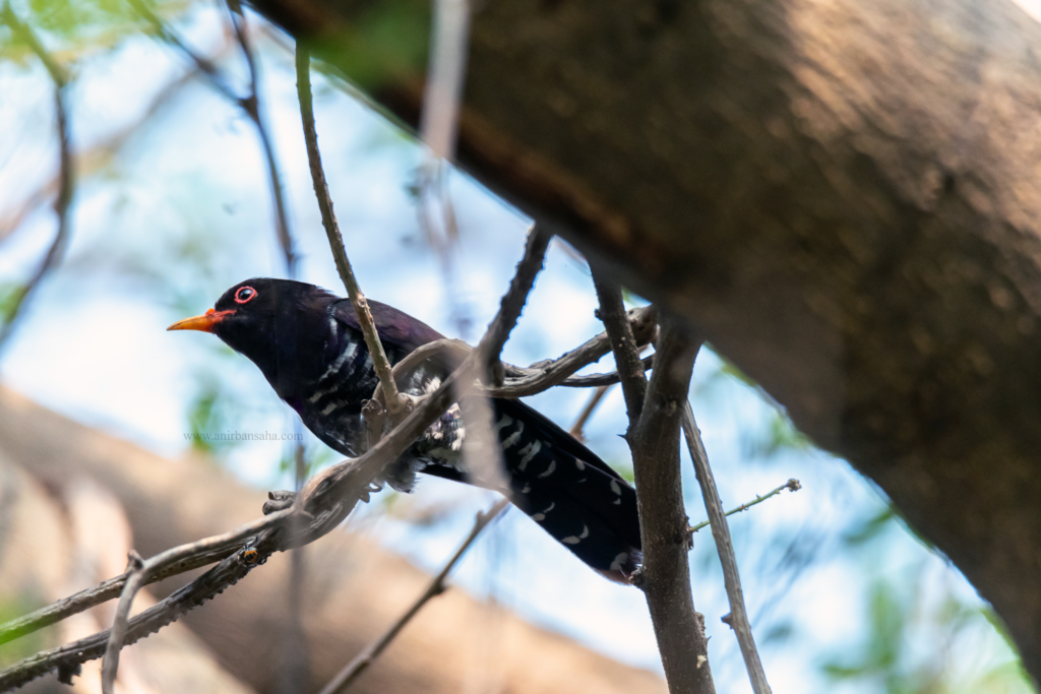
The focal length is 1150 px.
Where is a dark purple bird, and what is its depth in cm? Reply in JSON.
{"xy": [347, 378], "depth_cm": 35.6}
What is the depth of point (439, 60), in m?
0.17
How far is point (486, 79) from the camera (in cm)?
17.5
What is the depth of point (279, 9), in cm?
17.4
